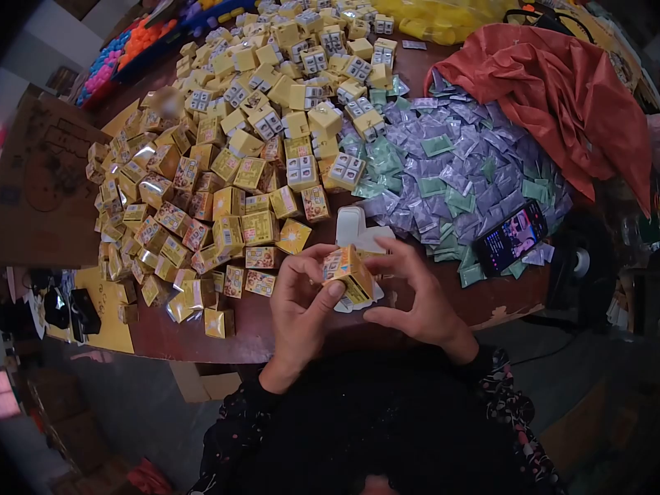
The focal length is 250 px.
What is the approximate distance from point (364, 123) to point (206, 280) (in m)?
0.365

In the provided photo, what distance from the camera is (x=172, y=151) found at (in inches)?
13.07

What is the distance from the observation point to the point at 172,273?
0.387 meters

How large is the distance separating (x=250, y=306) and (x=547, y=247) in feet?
1.871

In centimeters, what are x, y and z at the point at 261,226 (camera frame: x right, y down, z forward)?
(-10.2, -3.1, 36.7)

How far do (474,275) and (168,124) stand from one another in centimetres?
61.9

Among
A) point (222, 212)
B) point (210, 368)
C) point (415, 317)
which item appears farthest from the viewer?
point (210, 368)

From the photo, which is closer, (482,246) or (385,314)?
(385,314)

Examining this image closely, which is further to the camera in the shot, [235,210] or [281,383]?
[235,210]

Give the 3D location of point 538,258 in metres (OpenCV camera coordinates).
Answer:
(0.385, 0.019, 0.351)

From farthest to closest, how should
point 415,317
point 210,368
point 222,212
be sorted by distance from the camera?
point 210,368 → point 222,212 → point 415,317

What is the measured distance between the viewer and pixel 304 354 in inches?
10.12

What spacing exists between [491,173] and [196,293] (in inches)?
20.46

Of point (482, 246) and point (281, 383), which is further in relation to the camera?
point (482, 246)

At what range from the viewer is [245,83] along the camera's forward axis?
14.26 inches

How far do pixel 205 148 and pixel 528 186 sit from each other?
22.94 inches

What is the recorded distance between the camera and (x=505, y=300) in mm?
368

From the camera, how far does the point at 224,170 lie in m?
0.384

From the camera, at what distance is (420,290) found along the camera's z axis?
0.903 feet

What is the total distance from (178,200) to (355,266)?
32.1 centimetres

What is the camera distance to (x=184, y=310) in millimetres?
404

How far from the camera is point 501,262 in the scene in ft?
1.197

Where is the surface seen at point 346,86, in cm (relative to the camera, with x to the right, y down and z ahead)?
(2.7, -29.2, 38.9)
